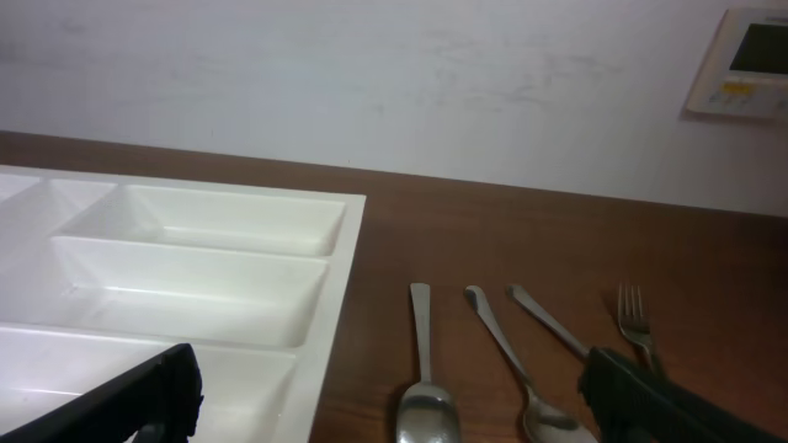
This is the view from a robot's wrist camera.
When passing the fork seen at (x=633, y=319) over to the spoon seen at (x=427, y=420), does the object travel leftward in the photo?
1. no
2. yes
2.
If x were measured rightward from the left edge, which of the metal handle seen at (x=515, y=291) and the image centre would have the higher x, the centre or the object?
1. the object
2. the centre
1.
Rotating the picture 90 degrees counterclockwise, which would sit farther left, the metal handle seen at (x=515, y=291) or the spoon seen at (x=427, y=420)?
1. the metal handle
2. the spoon
1.
In image coordinates where y increases downward, which object has the smaller y value: the spoon seen at (x=427, y=420) or the fork seen at (x=633, y=319)?
1. the fork
2. the spoon
1.
If my eyes are on the spoon seen at (x=427, y=420) and I'm where the camera is, should I glance left or right to spot the fork seen at (x=633, y=319)?
1. left
2. right
2.
From the wrist camera's view, which side of the metal handle seen at (x=515, y=291) faces toward the gripper: left or right?
1. right
2. left
2.
